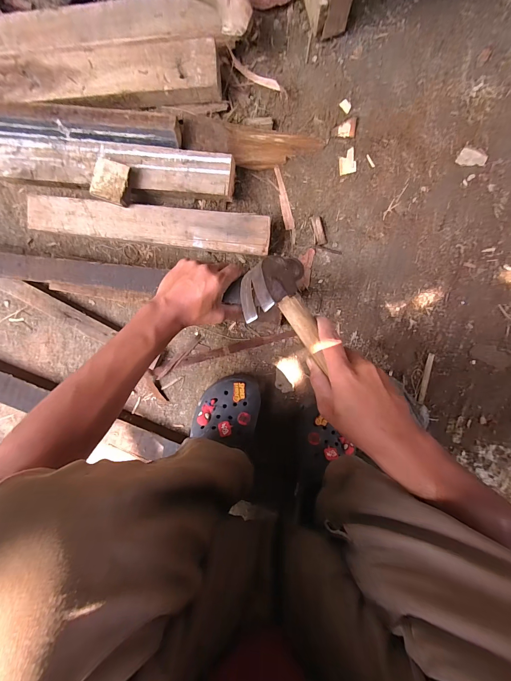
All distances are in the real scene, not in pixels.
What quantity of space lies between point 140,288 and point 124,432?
270 millimetres

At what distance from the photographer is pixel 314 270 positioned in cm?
53.2

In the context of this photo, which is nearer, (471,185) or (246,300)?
(246,300)

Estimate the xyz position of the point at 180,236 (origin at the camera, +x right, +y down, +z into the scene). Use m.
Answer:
(-0.121, -0.168, 0.489)

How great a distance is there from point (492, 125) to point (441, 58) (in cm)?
12.9

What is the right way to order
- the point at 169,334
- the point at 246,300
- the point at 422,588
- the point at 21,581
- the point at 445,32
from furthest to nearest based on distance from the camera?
1. the point at 445,32
2. the point at 169,334
3. the point at 246,300
4. the point at 422,588
5. the point at 21,581

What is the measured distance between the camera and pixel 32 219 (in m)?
0.49

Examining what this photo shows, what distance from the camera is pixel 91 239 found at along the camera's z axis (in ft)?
1.74

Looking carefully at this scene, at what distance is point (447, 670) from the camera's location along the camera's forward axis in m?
0.16

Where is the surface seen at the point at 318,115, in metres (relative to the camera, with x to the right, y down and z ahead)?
(0.102, -0.366, 0.493)

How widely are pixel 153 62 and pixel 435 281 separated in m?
0.57

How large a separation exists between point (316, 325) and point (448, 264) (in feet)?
1.12

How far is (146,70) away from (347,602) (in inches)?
27.64

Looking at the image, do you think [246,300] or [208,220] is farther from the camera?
[208,220]

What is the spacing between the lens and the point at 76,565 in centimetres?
11.5

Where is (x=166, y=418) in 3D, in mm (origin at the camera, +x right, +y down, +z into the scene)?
(-168, 146, 570)

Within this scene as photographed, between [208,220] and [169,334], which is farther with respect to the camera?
[208,220]

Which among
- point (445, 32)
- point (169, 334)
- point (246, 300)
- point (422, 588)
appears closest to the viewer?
point (422, 588)

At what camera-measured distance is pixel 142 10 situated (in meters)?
0.44

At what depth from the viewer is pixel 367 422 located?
0.29 metres

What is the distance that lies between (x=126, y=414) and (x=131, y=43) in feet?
1.94

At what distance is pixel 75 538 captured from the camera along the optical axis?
122mm

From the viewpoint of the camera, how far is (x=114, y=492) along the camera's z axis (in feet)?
0.51
